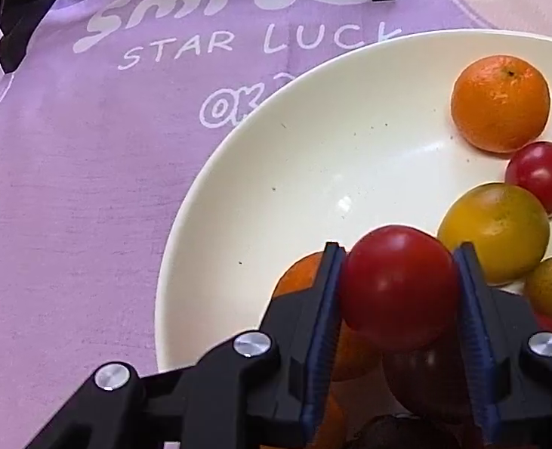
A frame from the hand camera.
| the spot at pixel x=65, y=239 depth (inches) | 9.4 |
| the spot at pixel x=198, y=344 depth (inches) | 6.5 |
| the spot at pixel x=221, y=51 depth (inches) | 11.0 |
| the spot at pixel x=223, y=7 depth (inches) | 12.0 |
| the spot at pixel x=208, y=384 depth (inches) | 3.1 |
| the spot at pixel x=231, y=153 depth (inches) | 7.7 |
